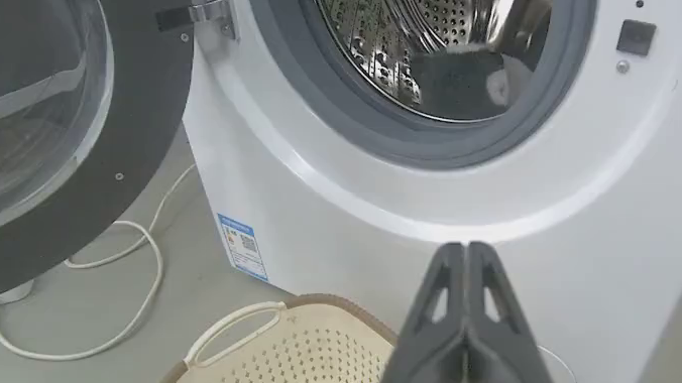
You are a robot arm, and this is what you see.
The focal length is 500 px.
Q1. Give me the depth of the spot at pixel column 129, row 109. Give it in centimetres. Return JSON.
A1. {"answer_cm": 51.6}

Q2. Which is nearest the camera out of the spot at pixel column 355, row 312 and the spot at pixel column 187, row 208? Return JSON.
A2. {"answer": "spot at pixel column 355, row 312"}

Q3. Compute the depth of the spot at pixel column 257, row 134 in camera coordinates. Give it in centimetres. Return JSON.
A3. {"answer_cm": 61.6}

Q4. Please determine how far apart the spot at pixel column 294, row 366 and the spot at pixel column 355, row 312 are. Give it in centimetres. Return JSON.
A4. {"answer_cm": 12.2}

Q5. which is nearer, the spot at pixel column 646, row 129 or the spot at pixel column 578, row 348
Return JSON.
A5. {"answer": "spot at pixel column 646, row 129"}

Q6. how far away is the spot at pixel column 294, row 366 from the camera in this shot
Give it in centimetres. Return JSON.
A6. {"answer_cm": 63.0}

